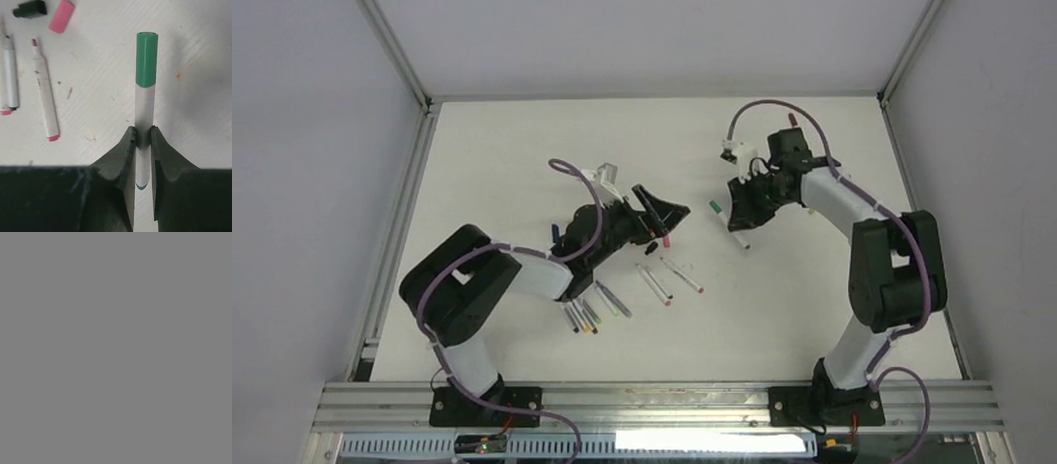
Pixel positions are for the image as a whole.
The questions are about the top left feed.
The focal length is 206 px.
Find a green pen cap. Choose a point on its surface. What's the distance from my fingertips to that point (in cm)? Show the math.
Where the fingertips would meet: at (144, 131), depth ≈ 14.9 cm
Green pen cap: at (146, 58), depth ≈ 11.4 cm
Forward = object depth - fingertip depth = 11.4 - 14.9 = -3.5 cm
Right of the fingertips ≈ 0.2 cm
Down from the fingertips ≈ -4.5 cm
Distance = √(forward² + right² + down²) = √((-3.5)² + 0.2² + (-4.5)²) = 5.7 cm
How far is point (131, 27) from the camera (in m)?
0.183
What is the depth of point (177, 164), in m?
0.082
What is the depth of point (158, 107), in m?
0.195
